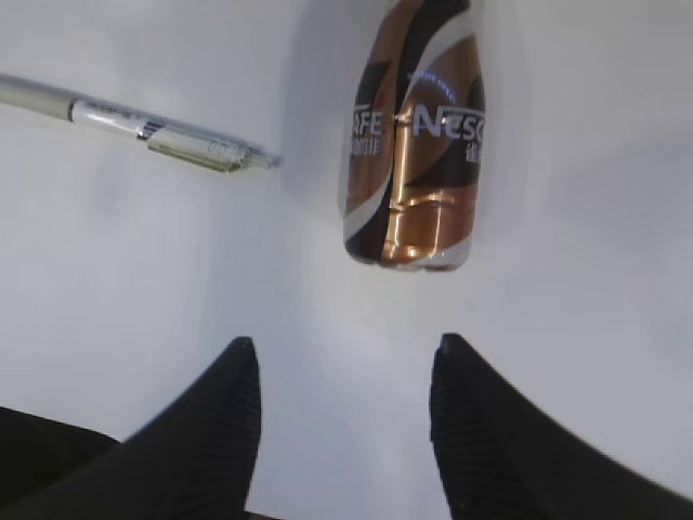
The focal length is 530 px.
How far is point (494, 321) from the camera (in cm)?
28.7
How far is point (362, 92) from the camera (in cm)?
22.9
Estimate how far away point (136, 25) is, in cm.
25.6
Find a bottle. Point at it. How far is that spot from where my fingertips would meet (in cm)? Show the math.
Where the fingertips would meet: at (343, 350), depth ≈ 12.1 cm
Bottle: at (417, 132), depth ≈ 21.3 cm
Ahead = object depth - fingertip depth = 21.3 - 12.1 = 9.2 cm
Right of the fingertips ≈ 2.9 cm
Down from the fingertips ≈ -6.8 cm
Distance = √(ahead² + right² + down²) = √(9.2² + 2.9² + (-6.8)²) = 11.8 cm
